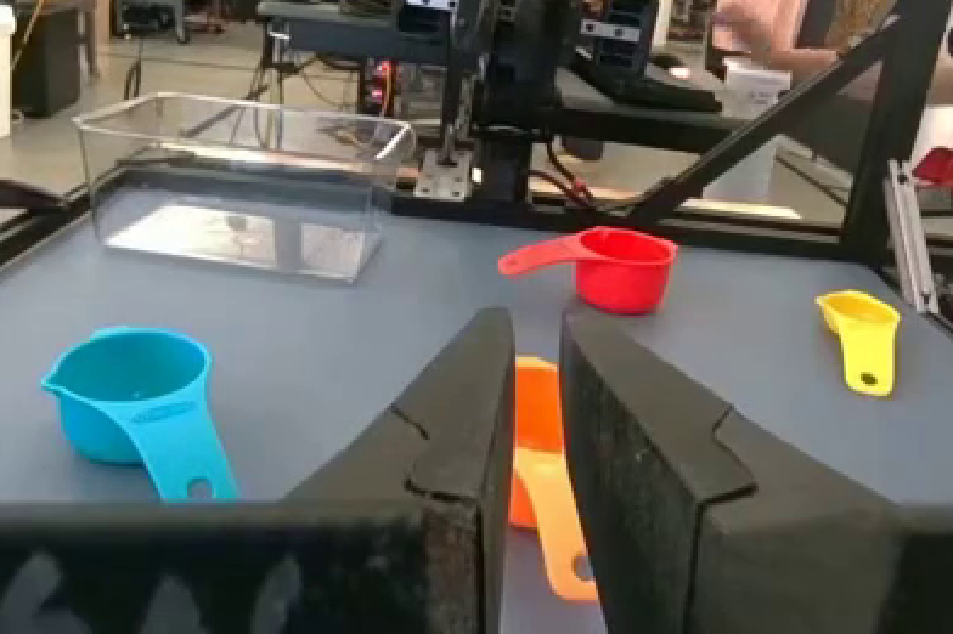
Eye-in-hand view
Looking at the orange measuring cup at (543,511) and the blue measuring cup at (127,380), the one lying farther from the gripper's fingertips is the blue measuring cup.
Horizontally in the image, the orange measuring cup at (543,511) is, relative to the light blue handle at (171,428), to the right.
